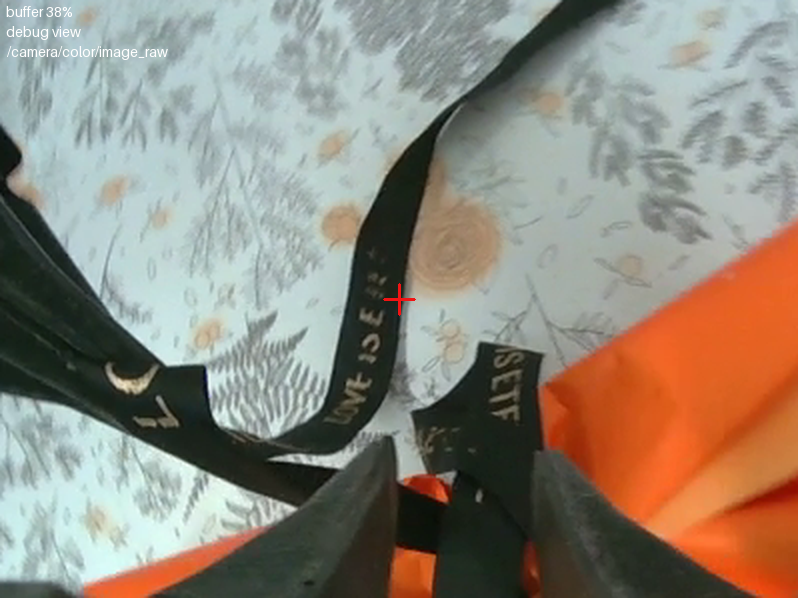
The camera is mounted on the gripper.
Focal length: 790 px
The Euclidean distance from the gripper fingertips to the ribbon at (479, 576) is 2.9 inches.
